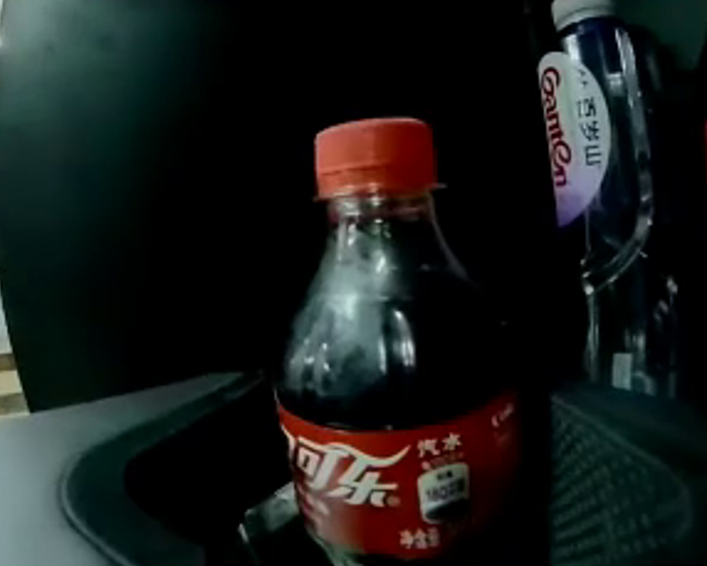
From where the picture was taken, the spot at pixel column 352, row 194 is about 8.6 centimeters away.
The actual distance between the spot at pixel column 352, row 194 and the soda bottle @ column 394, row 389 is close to 4.4 centimeters.
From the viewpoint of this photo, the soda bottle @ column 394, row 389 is 7.8 centimeters away.
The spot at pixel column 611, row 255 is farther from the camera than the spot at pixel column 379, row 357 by 5.6 centimeters.
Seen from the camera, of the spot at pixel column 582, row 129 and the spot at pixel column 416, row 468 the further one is the spot at pixel column 582, row 129.
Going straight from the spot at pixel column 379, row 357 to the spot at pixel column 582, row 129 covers 12.5 centimeters.
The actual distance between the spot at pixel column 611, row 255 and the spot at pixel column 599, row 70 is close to 8.0 centimeters.
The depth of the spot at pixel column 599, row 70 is 11.8 centimeters.
